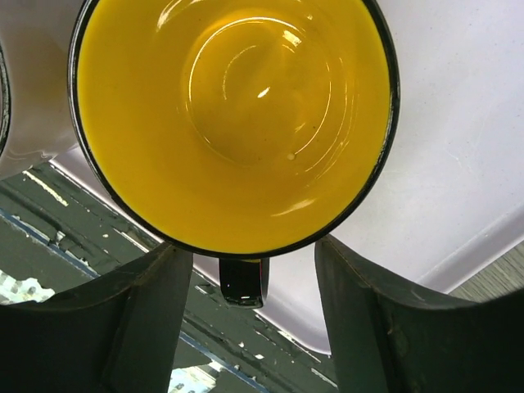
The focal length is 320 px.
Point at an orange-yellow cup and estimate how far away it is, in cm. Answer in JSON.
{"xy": [233, 115], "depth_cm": 15.2}
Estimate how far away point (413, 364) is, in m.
0.062
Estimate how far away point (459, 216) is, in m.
0.177
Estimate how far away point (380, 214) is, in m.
0.181
